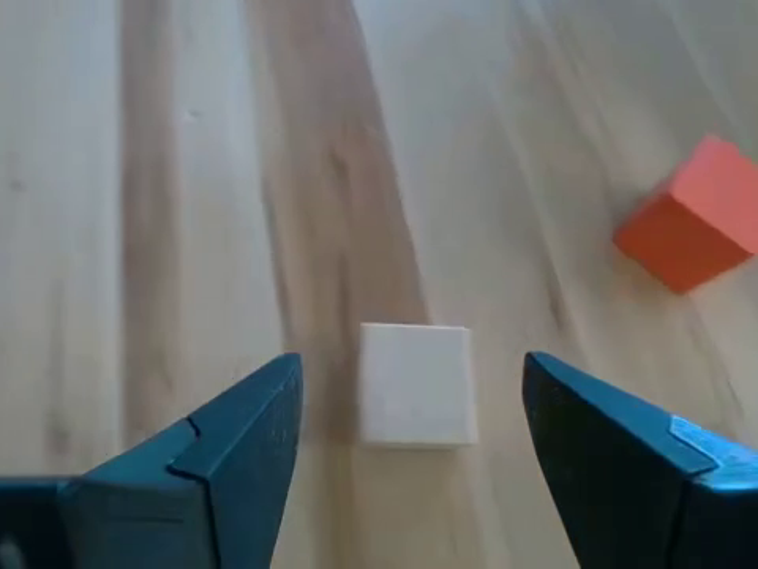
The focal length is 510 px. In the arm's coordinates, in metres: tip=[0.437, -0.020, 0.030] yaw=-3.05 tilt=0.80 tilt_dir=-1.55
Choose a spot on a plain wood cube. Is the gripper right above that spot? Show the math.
Plain wood cube: pixel (414, 381)
Spot straight below the gripper: (404, 398)
Offset right in the image: about 0.002 m
Offset up in the image: about 0.005 m
Image right, in the arm's axes = (cos(yaw), sin(yaw)) = (cos(-3.05), sin(-3.05)) = (-0.996, -0.091)
Image up, in the arm's axes = (-sin(yaw), cos(yaw)) = (0.091, -0.996)
Move = offset right * image right + offset up * image up = 0.002 * (-0.996, -0.091) + 0.005 * (0.091, -0.996) = (-0.002, -0.005) m
New position = tip + move = (0.437, -0.020) + (-0.002, -0.005) = (0.435, -0.025) m
Length of the move = sqrt((-0.002)^2 + (-0.005)^2) = 0.005 m
Lined up (within 0.02 m)? 0.005 < 0.02, so yes
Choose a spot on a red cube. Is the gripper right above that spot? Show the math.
Red cube: pixel (703, 212)
Spot straight below the gripper: (404, 398)
Offset right in the image: about 0.083 m
Offset up in the image: about 0.051 m
Image right, in the arm's axes = (cos(yaw), sin(yaw)) = (cos(-3.05), sin(-3.05)) = (-0.996, -0.091)
Image up, in the arm's axes = (-sin(yaw), cos(yaw)) = (0.091, -0.996)
Move = offset right * image right + offset up * image up = 0.083 * (-0.996, -0.091) + 0.051 * (0.091, -0.996) = (-0.078, -0.058) m
New position = tip + move = (0.437, -0.020) + (-0.078, -0.058) = (0.359, -0.078) m
Length of the move = sqrt((-0.078)^2 + (-0.058)^2) = 0.097 m
Lined up (within 0.02 m)? 0.097 >= 0.02, so no
